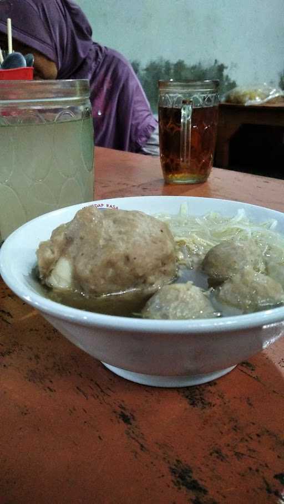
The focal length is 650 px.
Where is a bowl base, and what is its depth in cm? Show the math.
Position in the image: (168, 379)
Endpoints: (105, 366), (233, 369)
Size in the image = √((233 - 105)² + (369 - 366)²) = 128 px
True size ≈ 7.9 cm
Distance from the camera = focal length · true size / size in the image = 650 · 7.9 / 128 = 40.1 cm
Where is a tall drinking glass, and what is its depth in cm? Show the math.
Position in the image: (187, 129)
Endpoints: (185, 183), (189, 80)
Size in the image = √((189 - 185)² + (183 - 80)²) = 103 px
True size ≈ 11.9 cm
Distance from the camera = focal length · true size / size in the image = 650 · 11.9 / 103 = 75.1 cm
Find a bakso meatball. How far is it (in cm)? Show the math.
Position in the image: (108, 253)
Endpoints: (37, 256), (174, 248)
Size in the image = √((174 - 37)² + (256 - 248)²) = 137 px
True size ≈ 8.7 cm
Distance from the camera = focal length · true size / size in the image = 650 · 8.7 / 137 = 41.3 cm
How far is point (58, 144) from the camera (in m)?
0.534
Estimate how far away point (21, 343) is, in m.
0.438
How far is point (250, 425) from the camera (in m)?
0.376
